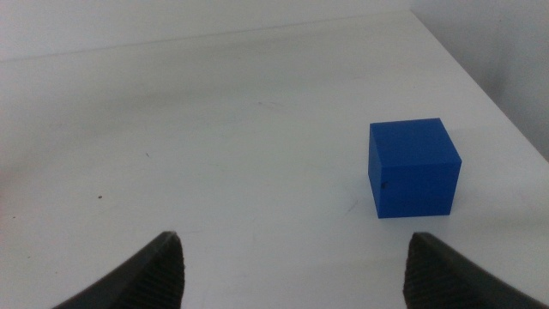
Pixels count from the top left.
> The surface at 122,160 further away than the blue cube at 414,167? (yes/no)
Yes
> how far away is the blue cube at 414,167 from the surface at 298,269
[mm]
102 millimetres
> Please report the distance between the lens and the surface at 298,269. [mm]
261 millimetres
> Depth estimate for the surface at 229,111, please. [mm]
429 millimetres
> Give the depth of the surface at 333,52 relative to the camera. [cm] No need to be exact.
51 centimetres
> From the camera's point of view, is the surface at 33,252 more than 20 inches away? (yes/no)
No
